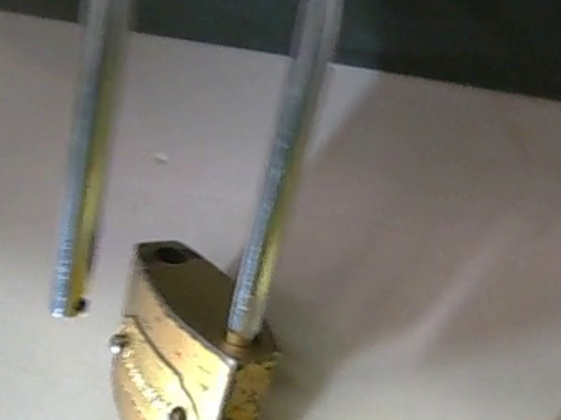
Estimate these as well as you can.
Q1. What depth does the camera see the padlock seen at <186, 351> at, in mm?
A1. 91

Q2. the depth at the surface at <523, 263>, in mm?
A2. 95

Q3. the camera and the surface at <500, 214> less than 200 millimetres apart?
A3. yes

